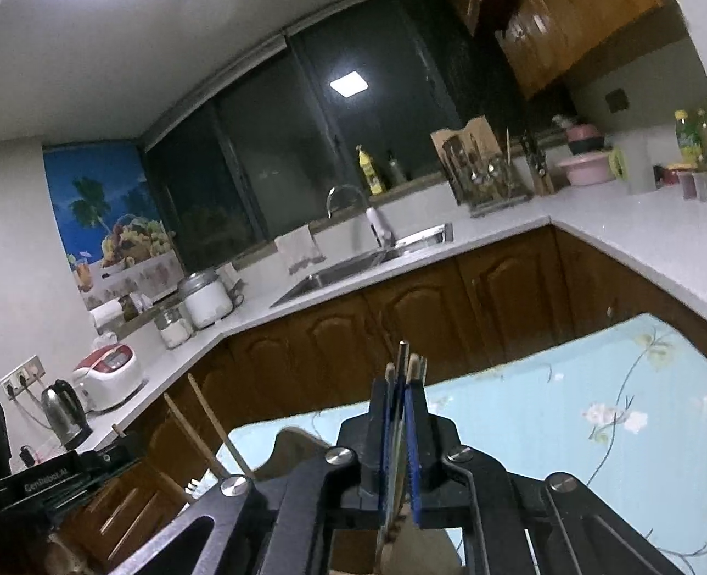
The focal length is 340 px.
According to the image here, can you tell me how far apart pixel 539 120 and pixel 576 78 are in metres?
0.427

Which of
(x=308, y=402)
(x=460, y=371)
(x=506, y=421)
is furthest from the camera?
(x=308, y=402)

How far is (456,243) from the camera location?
1.107 meters

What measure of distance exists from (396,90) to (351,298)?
1.191m

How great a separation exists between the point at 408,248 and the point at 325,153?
85.0 cm

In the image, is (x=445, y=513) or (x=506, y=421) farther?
(x=506, y=421)

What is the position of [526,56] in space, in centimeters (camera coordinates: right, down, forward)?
(71.2, -102.8, 107.8)

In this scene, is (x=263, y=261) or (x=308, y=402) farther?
(x=263, y=261)

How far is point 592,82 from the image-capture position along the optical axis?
1.047 metres

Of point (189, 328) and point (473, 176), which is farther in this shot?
point (189, 328)

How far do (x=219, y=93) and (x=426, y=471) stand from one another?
2.434m

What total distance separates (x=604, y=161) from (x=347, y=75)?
1408 millimetres

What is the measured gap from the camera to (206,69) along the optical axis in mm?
1680

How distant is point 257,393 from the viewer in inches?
60.64

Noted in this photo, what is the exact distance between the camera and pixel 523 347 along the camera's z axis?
114.1cm

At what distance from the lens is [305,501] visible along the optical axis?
0.059 m

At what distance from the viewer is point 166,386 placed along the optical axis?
1.099 metres

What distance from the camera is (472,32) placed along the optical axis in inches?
49.84

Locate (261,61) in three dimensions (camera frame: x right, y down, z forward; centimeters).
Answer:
(-61.0, -139.1, 170.5)

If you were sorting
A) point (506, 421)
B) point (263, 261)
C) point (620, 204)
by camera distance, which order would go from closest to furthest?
point (506, 421)
point (620, 204)
point (263, 261)

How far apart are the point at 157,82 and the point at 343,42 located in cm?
115.0

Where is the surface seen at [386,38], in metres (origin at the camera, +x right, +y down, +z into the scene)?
(0.137, -1.411, 1.527)

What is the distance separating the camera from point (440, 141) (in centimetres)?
143.3
